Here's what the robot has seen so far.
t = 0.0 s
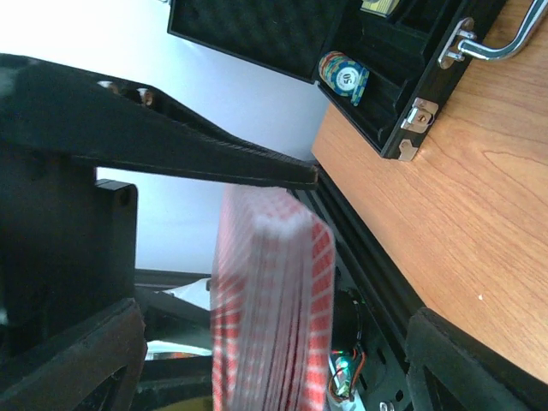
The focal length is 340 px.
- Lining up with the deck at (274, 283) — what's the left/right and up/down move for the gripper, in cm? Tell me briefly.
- About 0.1 centimetres to the left and 3.0 centimetres up.
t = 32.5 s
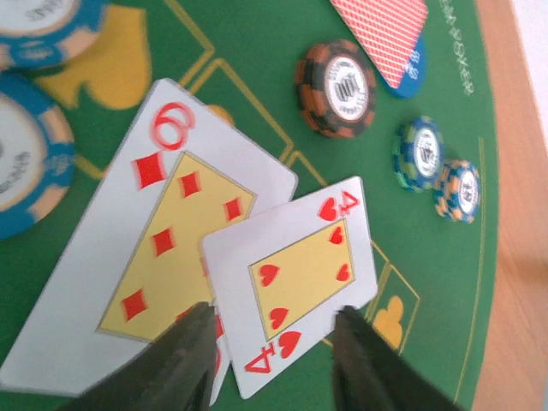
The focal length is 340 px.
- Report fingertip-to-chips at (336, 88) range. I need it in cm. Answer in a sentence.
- I'd put it at 9.2 centimetres.
